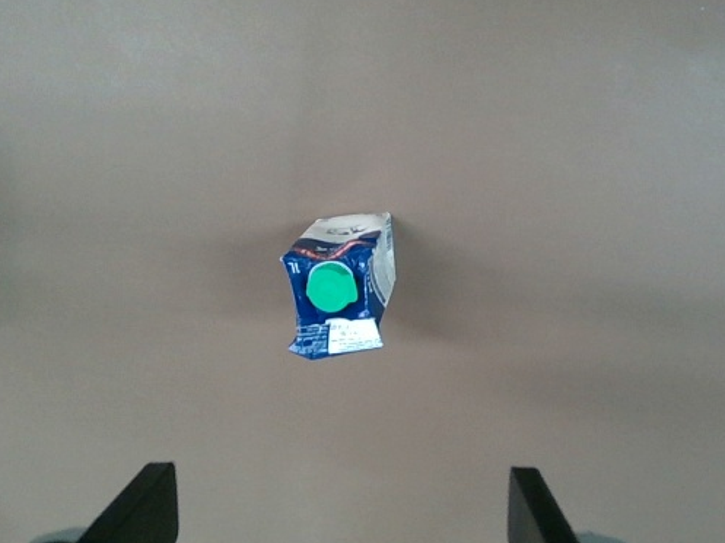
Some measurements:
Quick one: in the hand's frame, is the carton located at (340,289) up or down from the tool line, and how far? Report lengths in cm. 2.5 cm up
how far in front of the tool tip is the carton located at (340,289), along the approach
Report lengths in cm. 21.8 cm
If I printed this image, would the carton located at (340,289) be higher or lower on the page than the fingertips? higher
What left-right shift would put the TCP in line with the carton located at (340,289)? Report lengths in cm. 1.7 cm to the left
